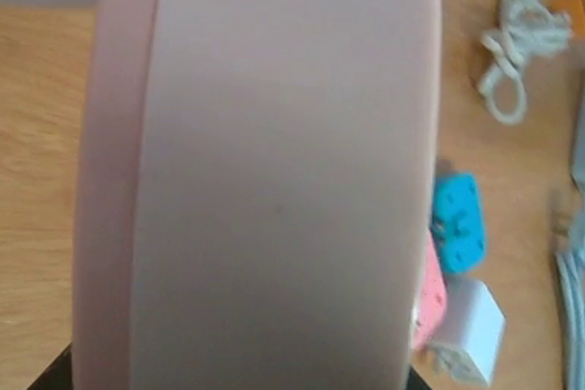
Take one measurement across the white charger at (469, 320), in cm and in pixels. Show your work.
Physical size: about 6.6 cm
Edges: (455, 379), (479, 281)
Size in the image = sqrt((479 - 455)^2 + (379 - 281)^2) = 101 px
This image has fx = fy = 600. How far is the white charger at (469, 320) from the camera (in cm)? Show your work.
Depth = focal length * physical size / size in the image = 600 * 6.6 / 101 = 39.2 cm
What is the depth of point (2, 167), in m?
0.203
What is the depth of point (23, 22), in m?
0.215
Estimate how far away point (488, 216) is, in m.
0.477
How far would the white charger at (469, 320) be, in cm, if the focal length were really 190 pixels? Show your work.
Depth = focal length * physical size / size in the image = 190 * 6.6 / 101 = 12.4 cm
